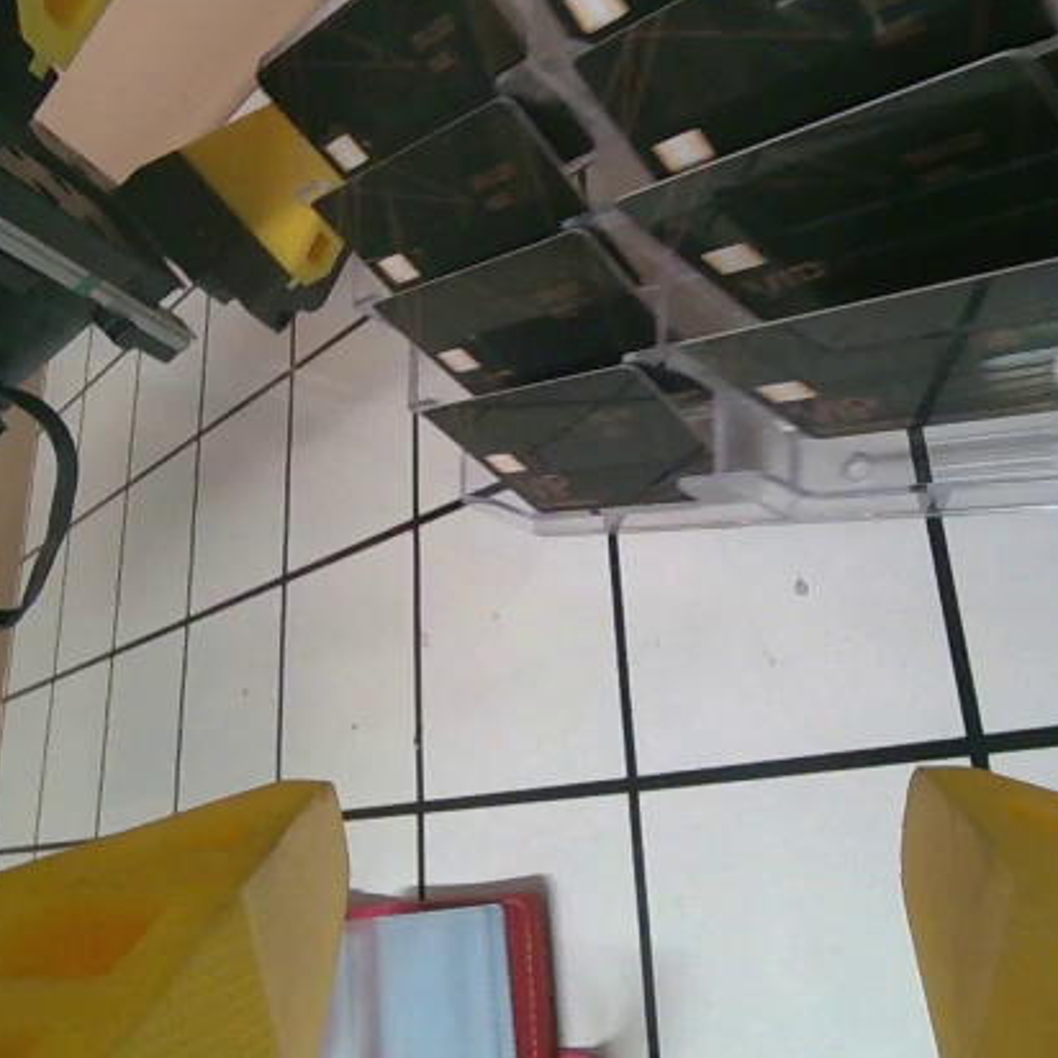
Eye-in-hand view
Measured side to side, is the thin credit card near 476,191 larger than 2.6 in?

No.

Which is closer to where the photo was taken from, the red cover or the thin credit card near 476,191?

thin credit card

